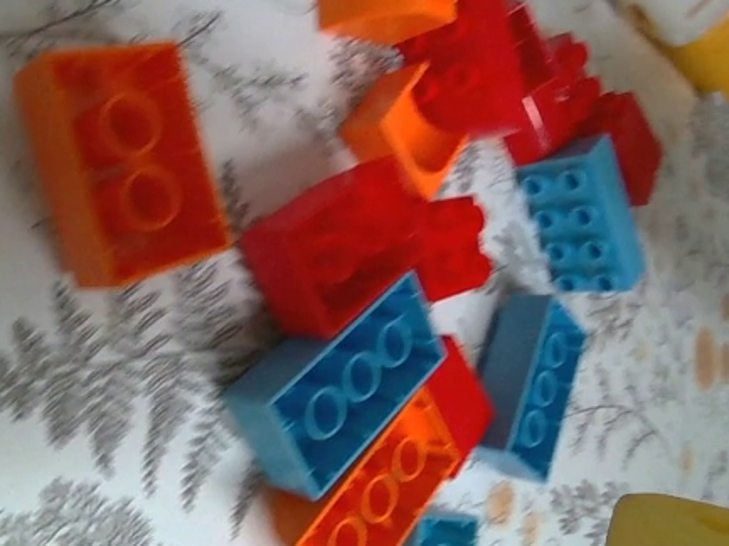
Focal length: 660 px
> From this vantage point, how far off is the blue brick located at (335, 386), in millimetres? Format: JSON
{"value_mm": 178}
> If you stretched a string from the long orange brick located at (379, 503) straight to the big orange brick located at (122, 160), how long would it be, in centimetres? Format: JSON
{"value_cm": 12.0}
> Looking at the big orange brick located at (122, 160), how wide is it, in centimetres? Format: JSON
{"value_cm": 3.6}
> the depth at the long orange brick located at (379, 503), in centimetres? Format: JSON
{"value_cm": 18.9}
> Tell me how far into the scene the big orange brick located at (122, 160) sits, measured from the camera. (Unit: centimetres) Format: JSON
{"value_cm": 13.9}
